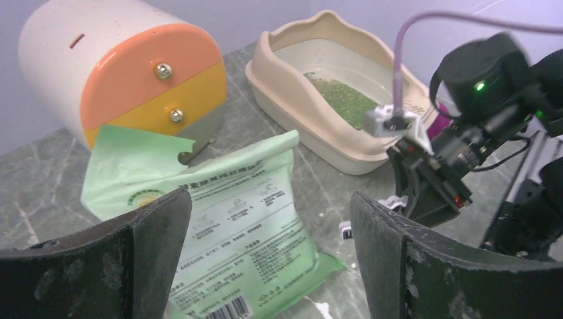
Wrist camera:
Query: Tell which is farther away: the bag seen at <232, 219> or the litter seen at <345, 100>.
Result: That's the litter.
Query: From the camera's point of view, how much farther is pixel <409, 150> than pixel <128, 250>?
Result: Approximately 250 millimetres.
Query: How far away does pixel <242, 254> sit from the point where this was shot?
Result: It's roughly 332 millimetres from the lens.
Query: What's the range from the camera to pixel <64, 93>?
Result: The depth is 338 millimetres.
Query: Estimate the distance between the camera and pixel <58, 183>.
Result: 482 millimetres or so.
Query: Out of pixel <321, 198> and pixel <105, 86>, which one is the farther away?
Result: The more distant is pixel <321, 198>.
Query: what's the real distance the bag seen at <232, 219> to the litter seen at <345, 100>
Result: It comes to 451 millimetres.
Query: Estimate the real-world distance between pixel <409, 150> and pixel <64, 93>.
Result: 417 millimetres or so.
